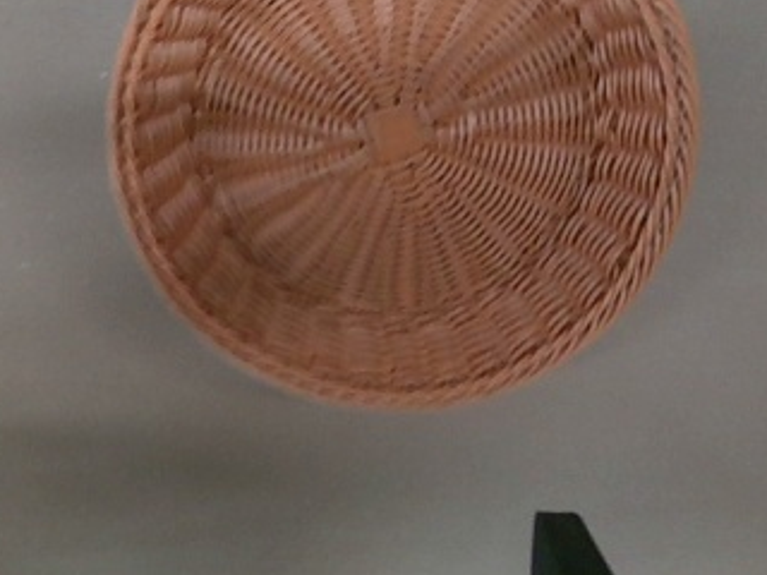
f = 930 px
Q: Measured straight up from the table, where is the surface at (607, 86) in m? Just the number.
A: 0.023
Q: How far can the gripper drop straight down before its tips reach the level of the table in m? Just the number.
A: 0.370
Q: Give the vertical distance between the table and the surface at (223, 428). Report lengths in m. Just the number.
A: 0.000
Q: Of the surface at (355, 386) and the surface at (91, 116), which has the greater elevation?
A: surface at (355, 386)
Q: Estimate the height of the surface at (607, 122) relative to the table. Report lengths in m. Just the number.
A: 0.020
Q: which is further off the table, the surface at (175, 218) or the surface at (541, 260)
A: surface at (175, 218)
